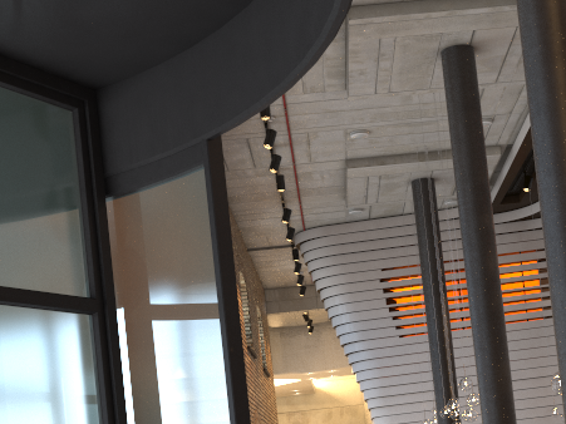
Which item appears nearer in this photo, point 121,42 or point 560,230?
point 121,42

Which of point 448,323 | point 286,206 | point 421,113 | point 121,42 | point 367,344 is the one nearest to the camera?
point 121,42

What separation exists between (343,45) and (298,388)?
26.4m

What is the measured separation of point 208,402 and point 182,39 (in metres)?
1.05

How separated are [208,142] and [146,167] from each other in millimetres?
288

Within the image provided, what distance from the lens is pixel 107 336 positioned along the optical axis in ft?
11.4

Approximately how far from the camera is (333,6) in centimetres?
257

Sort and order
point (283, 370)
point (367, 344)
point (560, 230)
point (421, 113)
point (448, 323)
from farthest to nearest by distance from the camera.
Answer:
point (283, 370), point (367, 344), point (448, 323), point (421, 113), point (560, 230)

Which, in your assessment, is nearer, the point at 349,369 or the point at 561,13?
the point at 561,13

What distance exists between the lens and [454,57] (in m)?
12.5

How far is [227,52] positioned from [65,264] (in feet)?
2.62

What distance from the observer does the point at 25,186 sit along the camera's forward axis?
11.1 feet

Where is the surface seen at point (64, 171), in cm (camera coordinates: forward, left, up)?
(354, 66, 11)

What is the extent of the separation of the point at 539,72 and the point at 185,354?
5.10 meters

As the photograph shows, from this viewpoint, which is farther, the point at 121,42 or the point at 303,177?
the point at 303,177

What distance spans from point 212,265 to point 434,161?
13796mm

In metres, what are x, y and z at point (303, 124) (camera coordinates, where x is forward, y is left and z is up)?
(15.19, -0.28, 1.13)

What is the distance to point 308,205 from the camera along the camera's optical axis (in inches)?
761

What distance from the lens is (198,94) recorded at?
338 centimetres

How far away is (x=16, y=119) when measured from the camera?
3418mm

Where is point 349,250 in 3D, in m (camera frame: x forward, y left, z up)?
(20.73, -1.23, -0.70)

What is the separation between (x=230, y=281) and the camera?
3281mm

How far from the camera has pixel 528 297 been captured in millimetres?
19875
